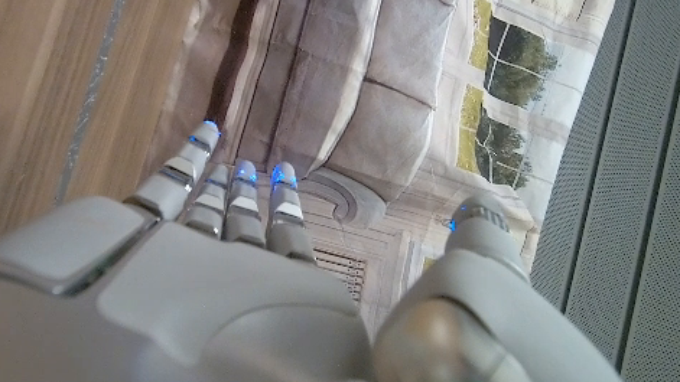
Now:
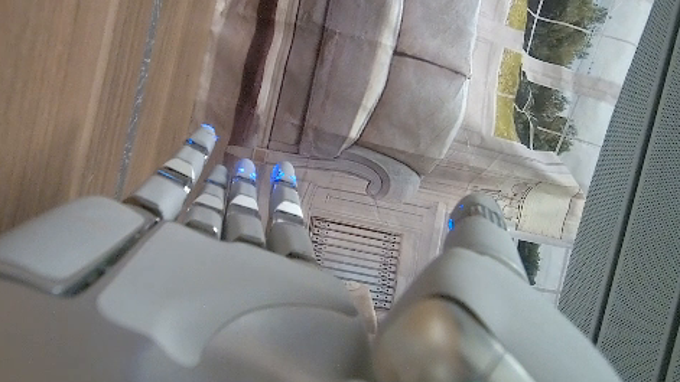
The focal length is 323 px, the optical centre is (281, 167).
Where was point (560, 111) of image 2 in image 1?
[517, 148]
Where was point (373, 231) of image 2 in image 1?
[337, 256]
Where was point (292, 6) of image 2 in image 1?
[267, 25]
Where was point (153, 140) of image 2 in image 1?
[107, 146]
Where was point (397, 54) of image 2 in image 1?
[367, 80]
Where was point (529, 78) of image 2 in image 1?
[489, 115]
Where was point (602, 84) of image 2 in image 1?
[554, 125]
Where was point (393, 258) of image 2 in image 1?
[357, 285]
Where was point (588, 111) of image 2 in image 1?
[541, 150]
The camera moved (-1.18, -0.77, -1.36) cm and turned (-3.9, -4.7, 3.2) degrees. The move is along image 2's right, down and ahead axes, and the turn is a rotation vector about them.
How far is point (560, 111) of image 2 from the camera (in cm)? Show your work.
Match in image 1: (517, 148)
Lens distortion: small
With the camera's turn undone = (517, 148) rotated by (3.9, 4.7, -3.2) degrees = (560, 109)
Disparity in y = 109 - 111 = -2 px, too small to triangulate
Estimated depth ≈ 65.7 cm
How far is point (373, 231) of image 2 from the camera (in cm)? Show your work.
Match in image 1: (337, 256)
Lens distortion: small
With the camera's turn undone = (337, 256) rotated by (3.9, 4.7, -3.2) degrees = (368, 230)
Disparity in x = 368 - 373 = -5 px, too small to triangulate
Estimated depth ≈ 62.4 cm
